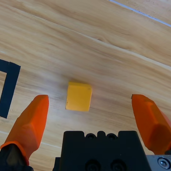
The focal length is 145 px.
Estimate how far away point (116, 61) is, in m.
0.262
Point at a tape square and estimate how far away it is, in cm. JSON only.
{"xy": [8, 89], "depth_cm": 25.8}
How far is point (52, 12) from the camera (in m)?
0.238
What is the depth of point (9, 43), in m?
0.243
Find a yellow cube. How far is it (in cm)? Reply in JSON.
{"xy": [78, 96], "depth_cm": 22.9}
